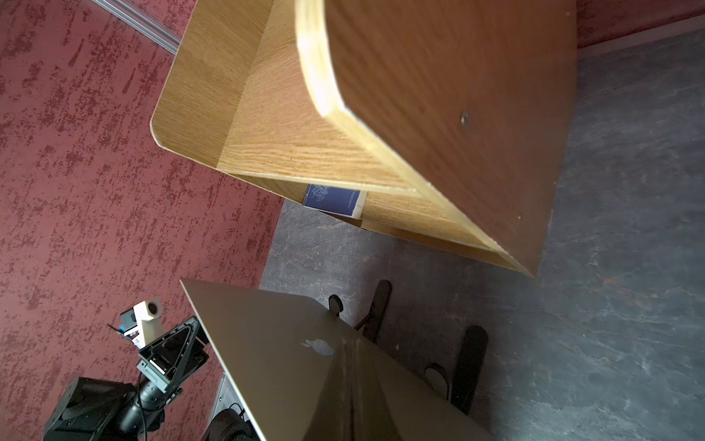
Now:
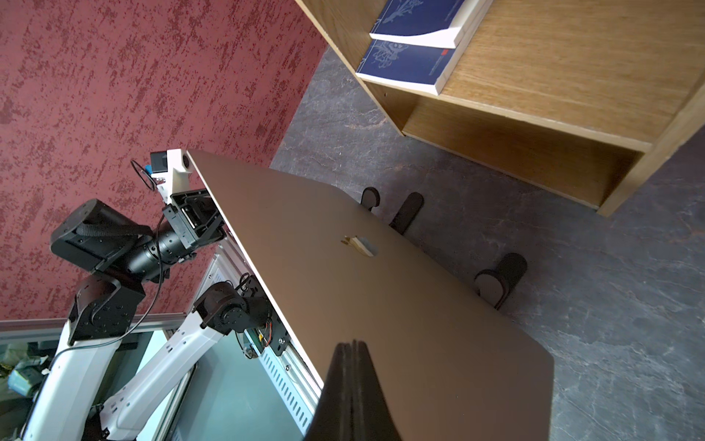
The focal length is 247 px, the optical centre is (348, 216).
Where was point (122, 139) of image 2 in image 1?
[129, 290]
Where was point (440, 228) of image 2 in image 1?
[409, 310]
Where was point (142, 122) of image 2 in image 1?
[146, 271]
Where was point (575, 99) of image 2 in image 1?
[443, 217]
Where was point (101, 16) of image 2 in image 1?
[110, 201]
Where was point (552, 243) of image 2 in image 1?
[501, 310]
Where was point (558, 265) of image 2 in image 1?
[512, 330]
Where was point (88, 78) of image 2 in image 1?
[100, 250]
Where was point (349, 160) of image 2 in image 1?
[325, 258]
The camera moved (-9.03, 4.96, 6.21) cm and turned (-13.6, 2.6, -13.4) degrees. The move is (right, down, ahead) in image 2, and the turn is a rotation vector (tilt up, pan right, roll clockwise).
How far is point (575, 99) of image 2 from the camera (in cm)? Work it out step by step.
Same point in image 1: (443, 217)
Lens distortion: small, but non-square pixels can throw off triangulation
Depth by eye ≈ 19.9 cm
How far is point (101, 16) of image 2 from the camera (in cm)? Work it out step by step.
Same point in image 1: (110, 201)
Lens distortion: small, but non-square pixels can throw off triangulation
Depth by eye ≈ 44.8 cm
